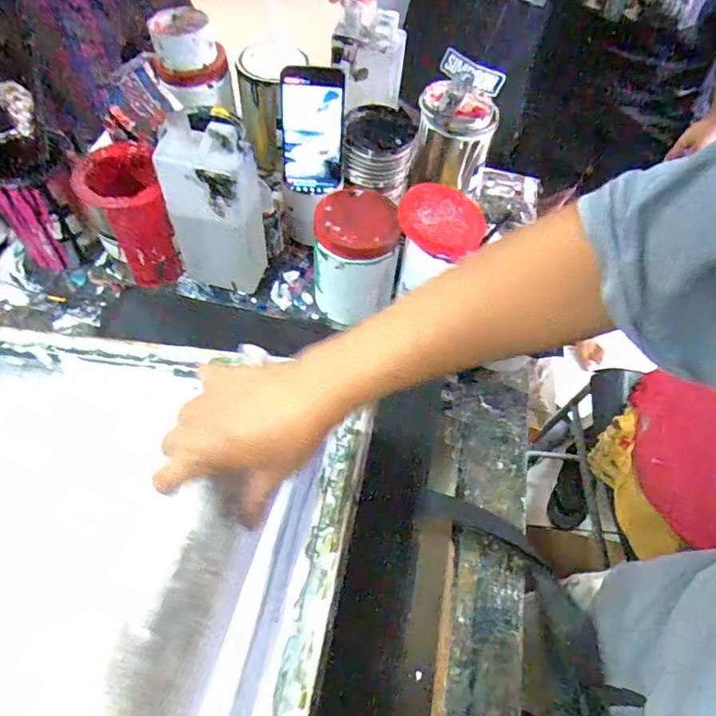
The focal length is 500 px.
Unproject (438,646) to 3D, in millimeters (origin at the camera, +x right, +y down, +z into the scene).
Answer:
(78, 280, 489)

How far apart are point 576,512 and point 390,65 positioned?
1129mm

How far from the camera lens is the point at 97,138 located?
0.65m

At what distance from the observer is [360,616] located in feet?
1.63

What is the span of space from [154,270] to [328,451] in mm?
374

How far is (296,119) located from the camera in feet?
2.08

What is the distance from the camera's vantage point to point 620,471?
791 millimetres

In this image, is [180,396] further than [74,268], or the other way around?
[74,268]

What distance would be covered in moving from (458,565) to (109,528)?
0.36 m

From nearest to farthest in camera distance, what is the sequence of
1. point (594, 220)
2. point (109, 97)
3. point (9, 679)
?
point (594, 220) → point (9, 679) → point (109, 97)

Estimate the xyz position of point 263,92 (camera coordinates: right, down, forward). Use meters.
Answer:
(-0.135, -0.379, 0.719)

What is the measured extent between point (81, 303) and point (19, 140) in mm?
207

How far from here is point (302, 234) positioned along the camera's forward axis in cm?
70.2

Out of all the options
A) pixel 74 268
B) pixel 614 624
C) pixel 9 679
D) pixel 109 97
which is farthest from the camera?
pixel 74 268

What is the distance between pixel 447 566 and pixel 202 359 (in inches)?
13.32

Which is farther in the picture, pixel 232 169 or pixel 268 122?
pixel 268 122

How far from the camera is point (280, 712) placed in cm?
35.4

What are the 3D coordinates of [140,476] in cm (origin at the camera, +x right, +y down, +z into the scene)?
(-22.5, 12.3, 52.1)

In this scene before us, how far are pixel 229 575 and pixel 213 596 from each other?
0.69 inches

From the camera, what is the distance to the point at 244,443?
32.9 cm

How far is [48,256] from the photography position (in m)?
0.69

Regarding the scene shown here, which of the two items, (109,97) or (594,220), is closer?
(594,220)

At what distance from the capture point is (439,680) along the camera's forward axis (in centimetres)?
47.5
